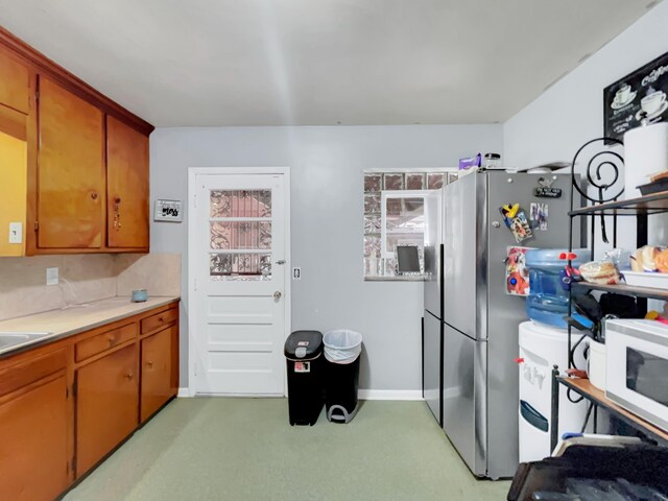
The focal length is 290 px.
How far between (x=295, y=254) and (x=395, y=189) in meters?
1.10

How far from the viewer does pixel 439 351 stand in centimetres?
224

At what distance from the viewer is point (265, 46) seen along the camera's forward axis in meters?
1.64

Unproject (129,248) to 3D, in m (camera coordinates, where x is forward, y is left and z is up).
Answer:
(2.53, 1.76, 0.01)

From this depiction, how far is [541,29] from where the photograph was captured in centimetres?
152

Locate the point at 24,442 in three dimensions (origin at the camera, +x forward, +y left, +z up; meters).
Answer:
(1.44, 1.52, -0.94)

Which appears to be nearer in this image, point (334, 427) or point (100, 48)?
point (100, 48)

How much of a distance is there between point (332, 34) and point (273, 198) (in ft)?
4.76

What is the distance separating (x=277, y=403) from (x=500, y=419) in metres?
1.78

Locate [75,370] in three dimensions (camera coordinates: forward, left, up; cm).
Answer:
(171, 150, -70)

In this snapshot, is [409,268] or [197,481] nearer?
[197,481]

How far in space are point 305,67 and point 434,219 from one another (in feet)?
4.63

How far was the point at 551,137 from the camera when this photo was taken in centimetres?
210

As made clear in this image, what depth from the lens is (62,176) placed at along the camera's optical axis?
192 centimetres

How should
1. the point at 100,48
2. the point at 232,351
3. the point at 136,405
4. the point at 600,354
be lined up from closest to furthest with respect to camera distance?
the point at 600,354
the point at 100,48
the point at 136,405
the point at 232,351

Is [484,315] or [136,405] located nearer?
[484,315]

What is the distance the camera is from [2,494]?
4.42 feet

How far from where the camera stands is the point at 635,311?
129 centimetres

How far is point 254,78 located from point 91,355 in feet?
6.70

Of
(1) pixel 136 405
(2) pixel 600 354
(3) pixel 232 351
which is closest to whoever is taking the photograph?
(2) pixel 600 354

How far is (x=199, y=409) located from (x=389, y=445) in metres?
1.62

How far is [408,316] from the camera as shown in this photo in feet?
8.82

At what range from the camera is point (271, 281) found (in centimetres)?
273
